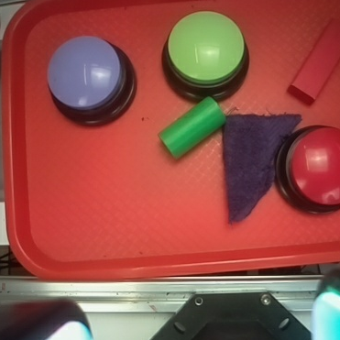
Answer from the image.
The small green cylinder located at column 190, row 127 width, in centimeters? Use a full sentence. For the small green cylinder located at column 190, row 127, the width is 2.9 centimeters.
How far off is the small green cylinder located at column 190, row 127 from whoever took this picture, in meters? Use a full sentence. Relative to the camera, the small green cylinder located at column 190, row 127 sits at a depth of 0.276 meters.
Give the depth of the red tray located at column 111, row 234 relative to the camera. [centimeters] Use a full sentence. The camera sees the red tray located at column 111, row 234 at a depth of 29.7 centimeters.
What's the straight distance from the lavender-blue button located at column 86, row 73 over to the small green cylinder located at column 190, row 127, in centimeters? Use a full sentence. The Euclidean distance from the lavender-blue button located at column 86, row 73 to the small green cylinder located at column 190, row 127 measures 10.7 centimeters.
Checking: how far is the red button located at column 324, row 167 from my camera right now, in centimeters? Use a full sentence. Looking through the camera, the red button located at column 324, row 167 is about 27.1 centimeters away.
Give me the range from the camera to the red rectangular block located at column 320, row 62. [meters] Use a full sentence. The red rectangular block located at column 320, row 62 is at a depth of 0.296 meters.
